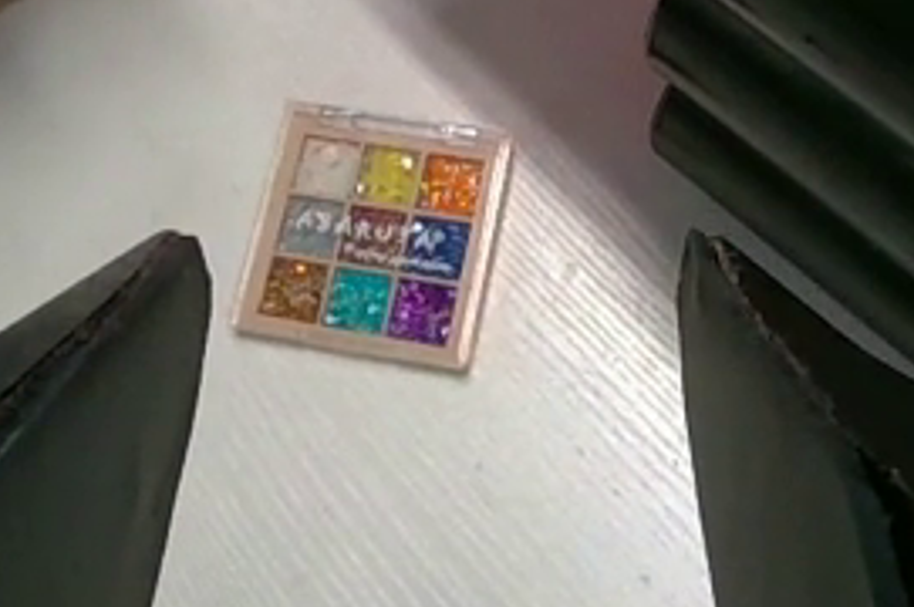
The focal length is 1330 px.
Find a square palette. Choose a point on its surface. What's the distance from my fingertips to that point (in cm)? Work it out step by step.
Where the fingertips would meet: at (440, 268), depth ≈ 14.9 cm
Square palette: at (372, 251), depth ≈ 38.4 cm
Forward = object depth − fingertip depth = 38.4 − 14.9 = 23.5 cm
Right of the fingertips ≈ -3.0 cm
Down from the fingertips ≈ 2.1 cm
Straight-line distance = √(forward² + right² + down²) = √(23.5² + (-3.0)² + 2.1²) = 23.8 cm
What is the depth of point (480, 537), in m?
0.356
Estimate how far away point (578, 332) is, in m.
0.373
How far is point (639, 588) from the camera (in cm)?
34.6
